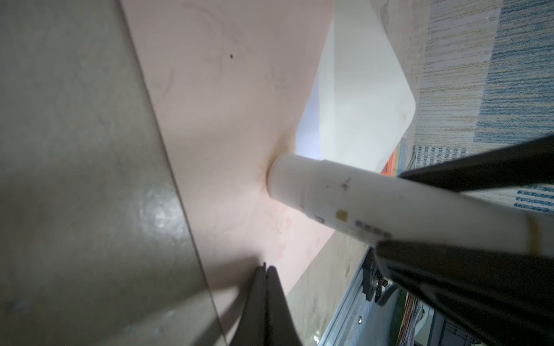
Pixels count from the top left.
Would you say point <429, 154> lies more than 1000 millimeters from where the camera is? (Y/N)
=> N
What distance separates point <227, 11> from point <429, 154> in millimetres?
=> They're about 626 millimeters apart.
distance camera point <194, 242>
I need it in millimetres.
=> It's 69 millimeters away.
Estimate the distance from the camera to point <227, 11>. I need it in millimetres.
=> Roughly 65 millimeters.
Is point <276, 332> nearer the camera than point <228, 295> is? (Y/N)
=> Y
What's the camera depth reading for point <51, 175> in millimetres?
=> Roughly 42 millimeters.
